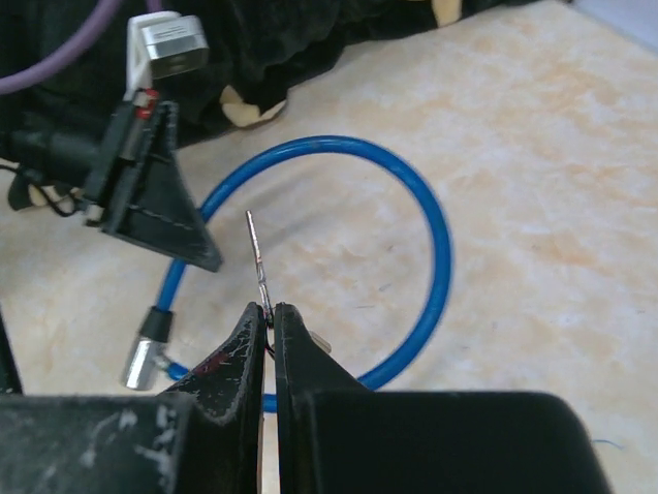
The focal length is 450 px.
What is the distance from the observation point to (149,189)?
0.963 feet

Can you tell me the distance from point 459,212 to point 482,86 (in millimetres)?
165

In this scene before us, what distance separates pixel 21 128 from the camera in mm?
261

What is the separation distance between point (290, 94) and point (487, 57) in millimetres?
222

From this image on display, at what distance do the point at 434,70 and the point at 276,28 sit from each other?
0.608 ft

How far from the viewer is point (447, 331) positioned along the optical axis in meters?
0.368

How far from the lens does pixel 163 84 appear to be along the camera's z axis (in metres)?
0.416

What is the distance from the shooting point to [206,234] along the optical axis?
31.4 cm

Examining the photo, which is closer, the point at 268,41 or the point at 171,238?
the point at 171,238

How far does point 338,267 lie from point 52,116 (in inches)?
9.77

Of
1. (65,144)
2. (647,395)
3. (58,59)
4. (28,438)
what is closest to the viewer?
(28,438)

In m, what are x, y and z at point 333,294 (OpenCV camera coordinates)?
(0.003, 0.041, 0.389)

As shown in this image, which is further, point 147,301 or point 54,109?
point 147,301

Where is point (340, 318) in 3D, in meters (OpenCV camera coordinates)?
(0.009, 0.060, 0.377)

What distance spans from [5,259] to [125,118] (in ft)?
0.892

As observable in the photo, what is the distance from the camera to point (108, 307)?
1.295ft

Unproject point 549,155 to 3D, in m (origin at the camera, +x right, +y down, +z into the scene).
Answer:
(0.208, -0.087, 0.445)

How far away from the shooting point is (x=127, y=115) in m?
0.273

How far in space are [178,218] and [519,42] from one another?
0.439 meters

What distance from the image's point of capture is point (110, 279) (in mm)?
409

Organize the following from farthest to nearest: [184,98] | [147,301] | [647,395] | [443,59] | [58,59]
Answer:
1. [443,59]
2. [184,98]
3. [147,301]
4. [647,395]
5. [58,59]

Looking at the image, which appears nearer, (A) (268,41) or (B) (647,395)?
(B) (647,395)

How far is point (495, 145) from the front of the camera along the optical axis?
45.5cm
